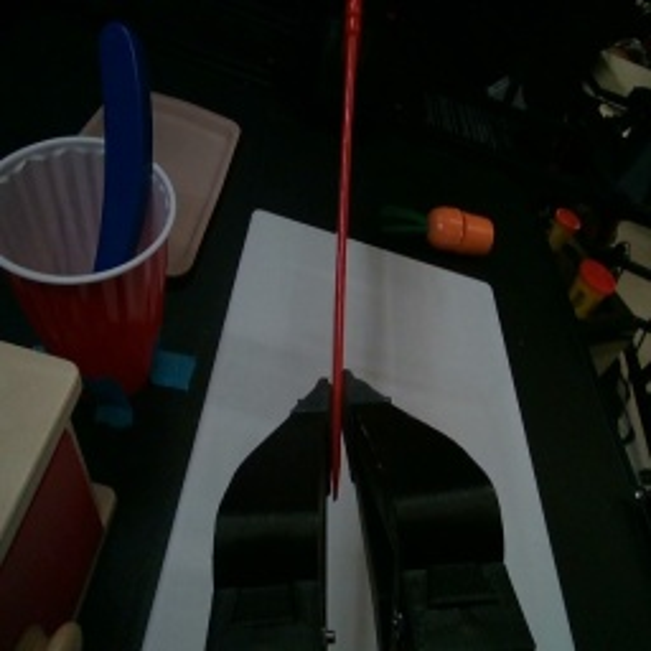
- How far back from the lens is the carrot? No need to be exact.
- 49 cm
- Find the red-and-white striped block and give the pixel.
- There isn't a red-and-white striped block in this view.
